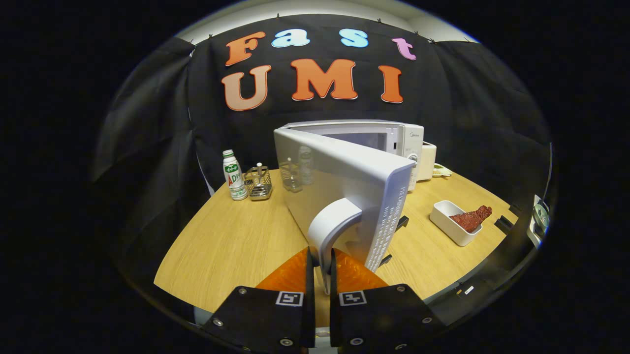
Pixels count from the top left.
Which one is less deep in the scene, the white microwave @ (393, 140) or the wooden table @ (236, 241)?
wooden table

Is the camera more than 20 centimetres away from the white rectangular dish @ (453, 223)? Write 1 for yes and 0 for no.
1

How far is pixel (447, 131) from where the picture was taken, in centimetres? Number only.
84.3

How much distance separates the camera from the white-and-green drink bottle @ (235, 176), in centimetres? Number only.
48.1

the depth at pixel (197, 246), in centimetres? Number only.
29.6

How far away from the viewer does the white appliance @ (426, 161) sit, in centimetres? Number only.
50.3

